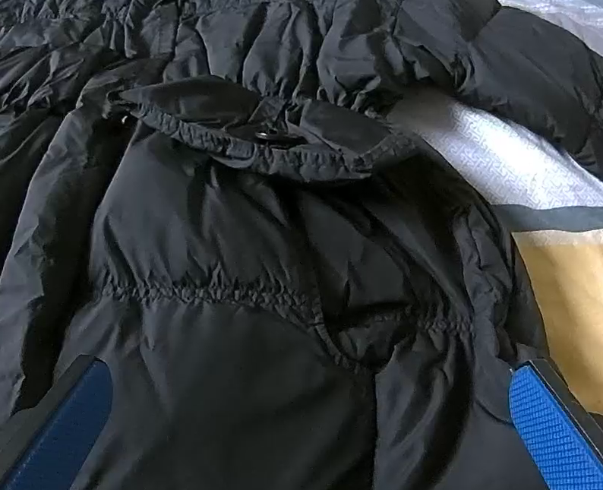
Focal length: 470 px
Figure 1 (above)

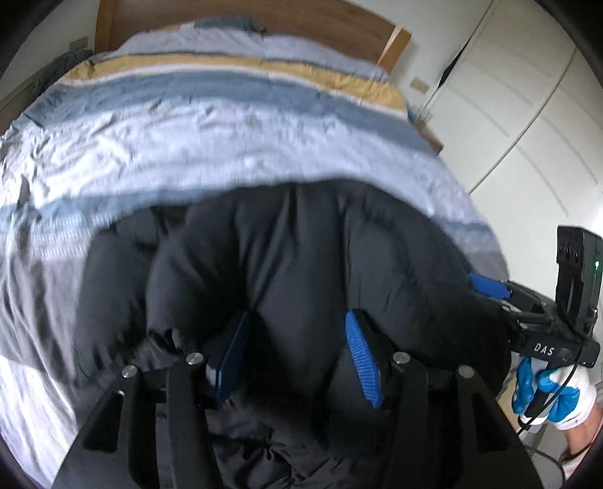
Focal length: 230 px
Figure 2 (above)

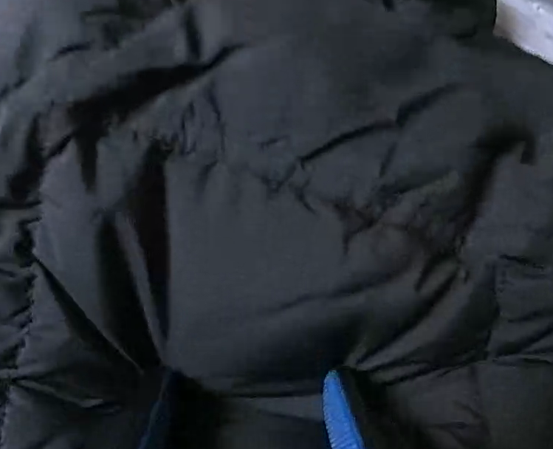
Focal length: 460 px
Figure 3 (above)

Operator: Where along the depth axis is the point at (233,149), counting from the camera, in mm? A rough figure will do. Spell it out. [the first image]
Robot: Two hundred seventy-two millimetres
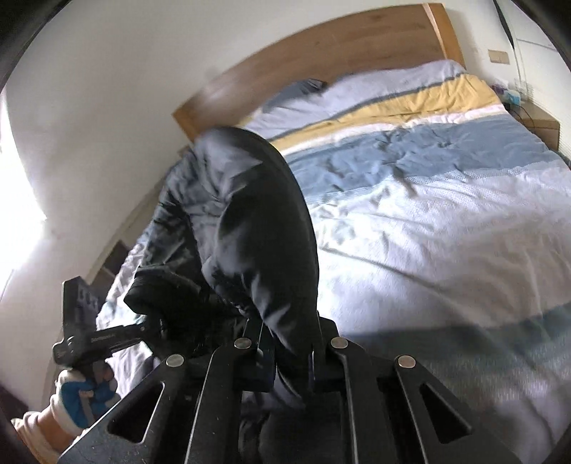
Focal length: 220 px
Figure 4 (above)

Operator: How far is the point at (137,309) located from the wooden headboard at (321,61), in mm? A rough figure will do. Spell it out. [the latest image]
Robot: One thousand two hundred fifty-two millimetres
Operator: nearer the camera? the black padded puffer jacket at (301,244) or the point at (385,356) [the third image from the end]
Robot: The point at (385,356)
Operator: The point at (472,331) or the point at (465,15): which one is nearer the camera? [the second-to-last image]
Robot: The point at (472,331)
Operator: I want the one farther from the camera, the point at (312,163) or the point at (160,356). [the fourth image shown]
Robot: The point at (312,163)
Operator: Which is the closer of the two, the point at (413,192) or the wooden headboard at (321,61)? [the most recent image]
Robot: The point at (413,192)
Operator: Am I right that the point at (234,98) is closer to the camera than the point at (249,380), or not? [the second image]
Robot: No
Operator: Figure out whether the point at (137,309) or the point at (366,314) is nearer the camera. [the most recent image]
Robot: The point at (137,309)
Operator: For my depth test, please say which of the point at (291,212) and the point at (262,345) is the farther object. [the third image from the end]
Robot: The point at (291,212)
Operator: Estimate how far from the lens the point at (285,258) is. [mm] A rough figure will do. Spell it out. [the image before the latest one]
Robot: One hundred eleven millimetres
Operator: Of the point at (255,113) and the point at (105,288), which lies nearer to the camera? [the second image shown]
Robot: The point at (105,288)
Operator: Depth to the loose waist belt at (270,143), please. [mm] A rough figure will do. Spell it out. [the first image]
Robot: Two hundred seventy-nine millimetres
